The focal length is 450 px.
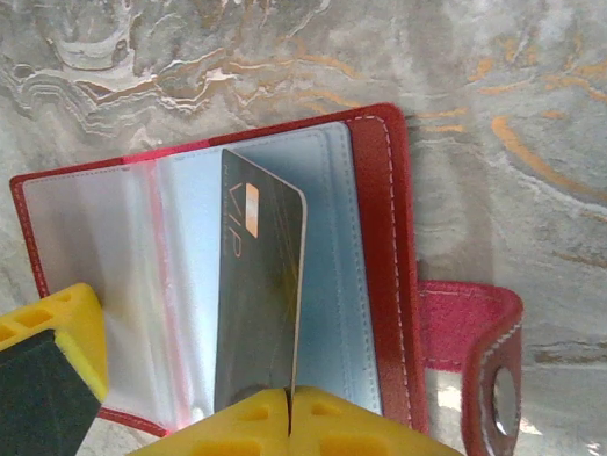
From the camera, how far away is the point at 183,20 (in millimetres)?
136

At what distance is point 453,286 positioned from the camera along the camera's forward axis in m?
0.103

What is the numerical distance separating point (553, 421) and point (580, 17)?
0.262 feet

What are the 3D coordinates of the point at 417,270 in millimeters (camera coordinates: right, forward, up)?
(27, 108, -10)

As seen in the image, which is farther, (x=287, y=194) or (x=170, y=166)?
(x=170, y=166)

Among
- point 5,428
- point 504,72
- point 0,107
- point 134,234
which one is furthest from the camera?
point 0,107

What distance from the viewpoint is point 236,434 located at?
0.071 meters

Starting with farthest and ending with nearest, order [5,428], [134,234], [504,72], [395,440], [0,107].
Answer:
[0,107], [134,234], [5,428], [504,72], [395,440]

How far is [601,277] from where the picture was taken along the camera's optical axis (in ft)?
0.289

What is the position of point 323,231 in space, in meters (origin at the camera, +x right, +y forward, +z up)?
(0.005, 0.117, -0.001)

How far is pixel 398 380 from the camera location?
11.1 centimetres

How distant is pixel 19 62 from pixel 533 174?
201mm

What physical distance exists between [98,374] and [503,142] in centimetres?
13.9

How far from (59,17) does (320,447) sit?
17.9cm

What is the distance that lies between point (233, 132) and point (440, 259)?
68 mm

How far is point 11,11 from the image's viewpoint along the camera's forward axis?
0.186 metres

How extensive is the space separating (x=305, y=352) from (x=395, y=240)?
42mm

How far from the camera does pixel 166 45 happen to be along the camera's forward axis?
14.1cm

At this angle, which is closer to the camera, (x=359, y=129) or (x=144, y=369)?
(x=359, y=129)

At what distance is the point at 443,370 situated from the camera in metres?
0.107

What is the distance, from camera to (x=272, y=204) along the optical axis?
0.339ft

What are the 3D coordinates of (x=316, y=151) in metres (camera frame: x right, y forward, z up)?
(0.003, 0.115, 0.019)
